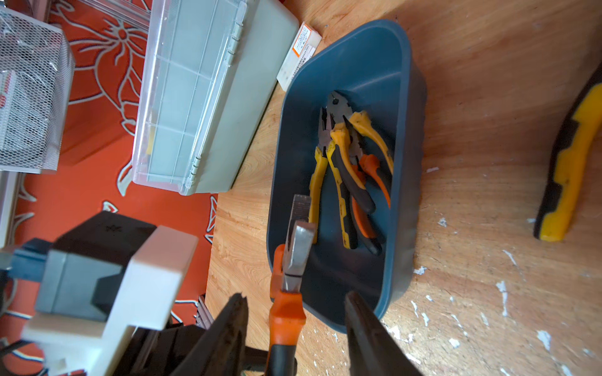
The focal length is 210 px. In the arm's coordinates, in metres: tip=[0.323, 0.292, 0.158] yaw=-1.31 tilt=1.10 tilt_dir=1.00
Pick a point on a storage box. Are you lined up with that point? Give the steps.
Storage box: at (404, 97)
Spot straight below the gripper: (390, 285)
Gap right in the image ≈ 0.025 m
Gap up in the image ≈ 0.118 m
Image right, in the arm's axes = (cos(yaw), sin(yaw)) = (cos(-1.31), sin(-1.31)) = (0.258, -0.966)
Image up, in the arm's axes = (-sin(yaw), cos(yaw)) = (0.966, 0.258)
Move = gap right × image right + gap up × image up = 0.025 × (0.258, -0.966) + 0.118 × (0.966, 0.258) = (0.120, 0.006) m
Goal = tip + move = (0.323, 0.292) + (0.120, 0.006) = (0.443, 0.298) m
Length of the move = √(0.120² + 0.006²) = 0.120 m
Lined up (within 0.02 m)? 0.120 ≥ 0.02, so no
